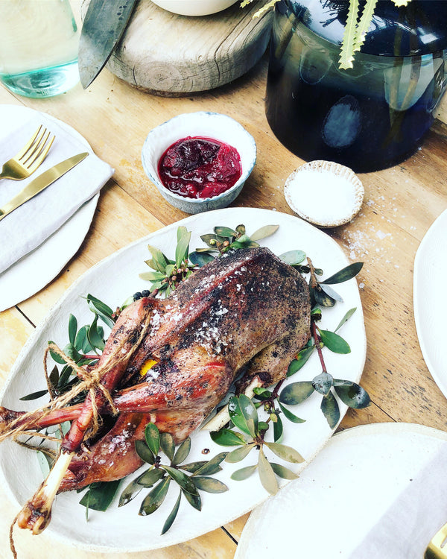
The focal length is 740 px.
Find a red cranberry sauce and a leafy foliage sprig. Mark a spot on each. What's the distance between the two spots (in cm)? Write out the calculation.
Red cranberry sauce: pixel (200, 167), depth ≈ 80.2 cm
Leafy foliage sprig: pixel (171, 475), depth ≈ 65.6 cm
Gap in the image plane ≈ 29.7 cm
Depth gap = 80.2 - 65.6 = 14.6 cm
Distance = √(gap in the image plane² + depth gap²) = √(29.7² + 14.6²) = 33.1 cm
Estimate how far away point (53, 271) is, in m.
0.796
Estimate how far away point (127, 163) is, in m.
0.874
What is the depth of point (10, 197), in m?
0.812
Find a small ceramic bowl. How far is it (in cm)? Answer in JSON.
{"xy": [205, 130], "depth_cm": 81.8}
